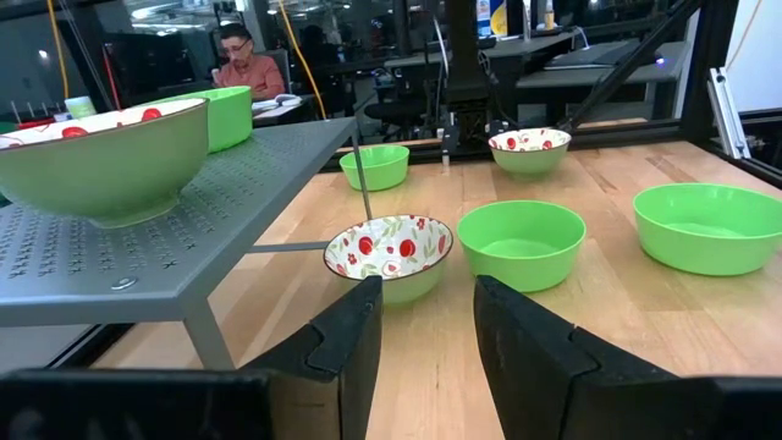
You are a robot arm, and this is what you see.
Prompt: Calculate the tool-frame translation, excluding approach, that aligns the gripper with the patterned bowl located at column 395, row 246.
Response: Left by 1.0cm, down by 11.2cm.

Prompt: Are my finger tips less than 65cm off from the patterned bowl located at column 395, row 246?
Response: Yes.

